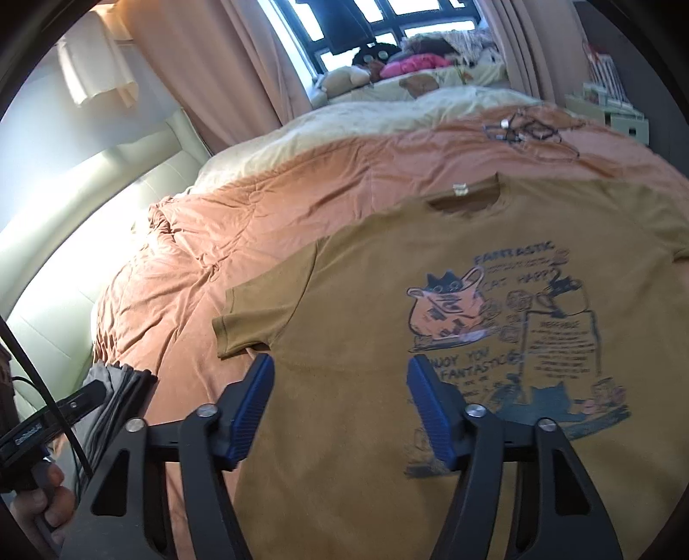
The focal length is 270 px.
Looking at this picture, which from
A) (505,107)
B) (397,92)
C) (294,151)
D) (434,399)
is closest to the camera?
(434,399)

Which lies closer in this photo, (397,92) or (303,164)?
(303,164)

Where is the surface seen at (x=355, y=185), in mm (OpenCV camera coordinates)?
(26, -246, 602)

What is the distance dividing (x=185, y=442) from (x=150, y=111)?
169.2cm

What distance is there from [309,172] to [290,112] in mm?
712

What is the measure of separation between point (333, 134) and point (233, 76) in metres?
0.89

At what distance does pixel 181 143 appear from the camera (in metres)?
1.20

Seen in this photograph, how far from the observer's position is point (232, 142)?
1.30 metres

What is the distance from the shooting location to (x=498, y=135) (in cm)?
50.0

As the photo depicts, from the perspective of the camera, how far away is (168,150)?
109.7 cm

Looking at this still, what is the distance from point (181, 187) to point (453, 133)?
1.28 metres

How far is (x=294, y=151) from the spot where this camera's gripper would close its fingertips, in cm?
89.5

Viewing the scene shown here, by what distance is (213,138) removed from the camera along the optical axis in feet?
4.24

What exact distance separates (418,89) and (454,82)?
0.21 metres

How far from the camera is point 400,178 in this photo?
1.780 ft

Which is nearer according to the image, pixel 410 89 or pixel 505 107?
pixel 505 107

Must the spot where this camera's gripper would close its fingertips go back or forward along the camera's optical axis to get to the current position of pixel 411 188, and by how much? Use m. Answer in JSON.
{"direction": "forward", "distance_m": 0.365}

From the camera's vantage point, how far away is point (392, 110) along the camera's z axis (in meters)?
0.89

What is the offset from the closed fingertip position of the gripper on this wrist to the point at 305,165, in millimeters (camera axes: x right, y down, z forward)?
(-124, -439, 669)

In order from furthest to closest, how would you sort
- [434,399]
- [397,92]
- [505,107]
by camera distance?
[397,92]
[505,107]
[434,399]

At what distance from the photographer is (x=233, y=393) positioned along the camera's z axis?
0.09m

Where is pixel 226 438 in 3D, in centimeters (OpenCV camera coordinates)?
(-3.7, 4.7, 7.1)

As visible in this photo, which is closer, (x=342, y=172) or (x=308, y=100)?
(x=342, y=172)

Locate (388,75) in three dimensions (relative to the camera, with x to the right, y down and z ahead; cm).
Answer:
(26.3, -128.2, 121.8)

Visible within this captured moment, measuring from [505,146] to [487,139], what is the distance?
6.0 centimetres

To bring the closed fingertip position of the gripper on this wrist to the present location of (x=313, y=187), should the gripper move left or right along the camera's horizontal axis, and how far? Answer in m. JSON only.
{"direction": "left", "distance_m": 0.086}

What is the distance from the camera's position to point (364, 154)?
70.2 cm
